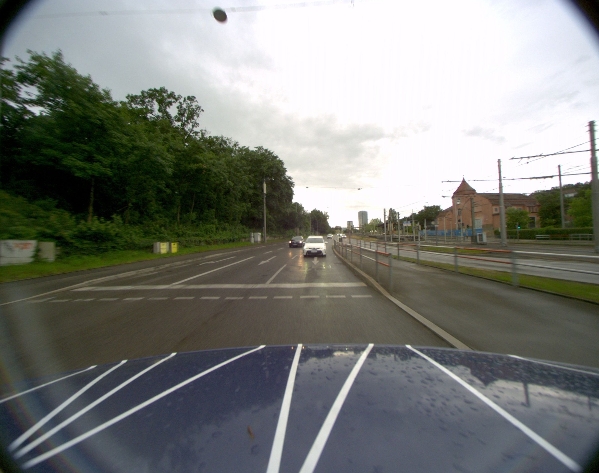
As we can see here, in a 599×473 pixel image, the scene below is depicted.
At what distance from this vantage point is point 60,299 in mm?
6485

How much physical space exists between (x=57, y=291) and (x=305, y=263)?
10269 millimetres

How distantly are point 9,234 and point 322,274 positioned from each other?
48.2 ft

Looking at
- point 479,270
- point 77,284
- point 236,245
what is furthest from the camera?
point 236,245

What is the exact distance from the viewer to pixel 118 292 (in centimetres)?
697

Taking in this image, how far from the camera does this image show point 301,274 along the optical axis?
9.69 m

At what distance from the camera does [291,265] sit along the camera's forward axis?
12.5 metres

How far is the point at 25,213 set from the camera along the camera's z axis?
12.6 m

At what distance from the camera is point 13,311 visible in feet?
17.8

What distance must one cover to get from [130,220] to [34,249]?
8971 mm

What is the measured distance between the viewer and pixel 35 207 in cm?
1283

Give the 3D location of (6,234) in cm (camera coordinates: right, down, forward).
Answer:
(-1373, -22, 980)

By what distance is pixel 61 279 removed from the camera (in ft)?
28.5

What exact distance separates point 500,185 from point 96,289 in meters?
32.8

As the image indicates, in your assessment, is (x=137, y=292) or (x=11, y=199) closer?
(x=137, y=292)

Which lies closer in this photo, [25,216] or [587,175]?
[25,216]

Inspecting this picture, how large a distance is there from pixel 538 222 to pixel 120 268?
73424 mm

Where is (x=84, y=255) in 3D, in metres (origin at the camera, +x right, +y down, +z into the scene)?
(-12.92, 0.97, 12.57)

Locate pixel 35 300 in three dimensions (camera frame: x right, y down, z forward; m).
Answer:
(-7.82, 1.83, 6.21)

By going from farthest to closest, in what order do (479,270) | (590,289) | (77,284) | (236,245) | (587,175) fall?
(236,245) → (587,175) → (479,270) → (77,284) → (590,289)

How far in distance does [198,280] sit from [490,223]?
78.1 meters

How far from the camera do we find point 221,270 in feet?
35.9

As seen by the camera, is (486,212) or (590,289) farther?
(486,212)
